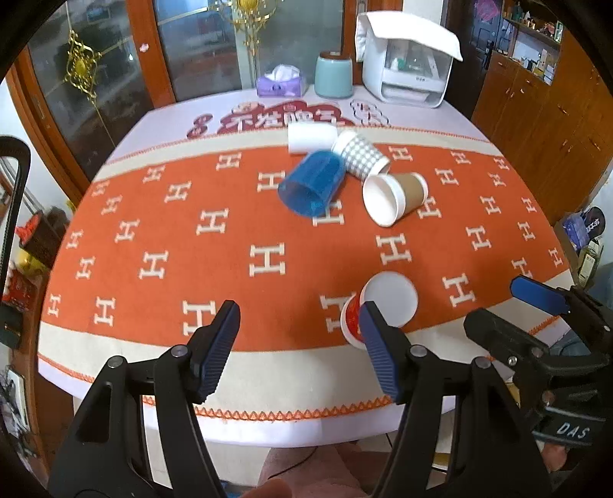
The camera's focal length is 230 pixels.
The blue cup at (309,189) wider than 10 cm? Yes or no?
no

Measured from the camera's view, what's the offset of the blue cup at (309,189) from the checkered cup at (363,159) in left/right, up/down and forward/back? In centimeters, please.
9 cm to the left, 7 cm down, 4 cm back

